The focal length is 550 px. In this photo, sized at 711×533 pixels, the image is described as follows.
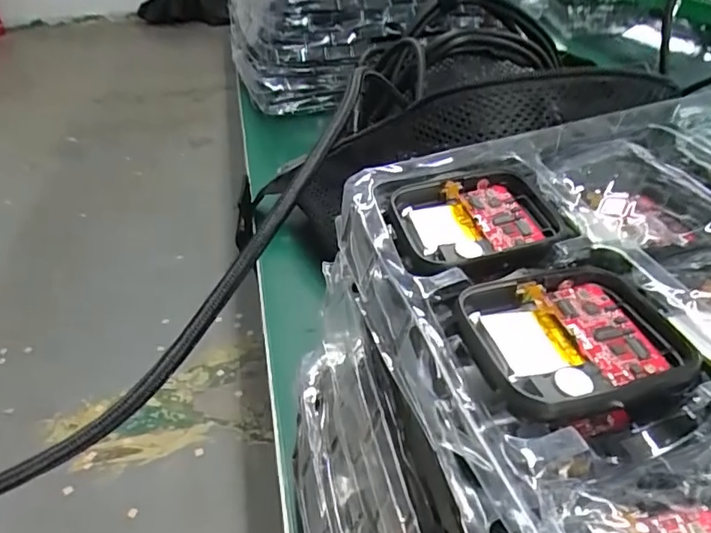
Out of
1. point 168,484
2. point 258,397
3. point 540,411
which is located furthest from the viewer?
point 258,397

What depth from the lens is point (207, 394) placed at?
1180 mm

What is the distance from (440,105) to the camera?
300mm

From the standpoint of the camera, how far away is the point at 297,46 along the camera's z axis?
511mm

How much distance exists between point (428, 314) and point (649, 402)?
0.047 m

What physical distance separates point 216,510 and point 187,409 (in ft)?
0.812

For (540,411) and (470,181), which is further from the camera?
(470,181)

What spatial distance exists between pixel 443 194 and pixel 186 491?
100.6 cm

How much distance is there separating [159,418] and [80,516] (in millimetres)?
215

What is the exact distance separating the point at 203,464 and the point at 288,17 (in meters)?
0.856

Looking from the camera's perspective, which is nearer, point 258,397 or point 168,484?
point 168,484

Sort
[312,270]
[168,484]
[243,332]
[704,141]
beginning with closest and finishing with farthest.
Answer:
[704,141], [312,270], [168,484], [243,332]

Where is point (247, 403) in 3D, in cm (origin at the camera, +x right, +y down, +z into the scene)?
(-22.5, 28.5, 115.3)

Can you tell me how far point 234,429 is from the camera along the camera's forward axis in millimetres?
1108

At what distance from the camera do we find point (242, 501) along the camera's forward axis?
978 mm

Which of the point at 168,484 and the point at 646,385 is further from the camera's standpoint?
the point at 168,484

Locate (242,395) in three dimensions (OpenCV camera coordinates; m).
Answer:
(-0.241, 0.275, 1.180)

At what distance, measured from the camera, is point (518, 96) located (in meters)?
0.288

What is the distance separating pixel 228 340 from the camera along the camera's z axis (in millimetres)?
1309

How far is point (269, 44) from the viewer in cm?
52.3

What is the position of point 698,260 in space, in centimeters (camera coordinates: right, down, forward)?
(9.2, -0.2, 14.6)

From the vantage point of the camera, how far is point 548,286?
0.134 metres

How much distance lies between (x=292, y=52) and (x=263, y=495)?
76.5cm
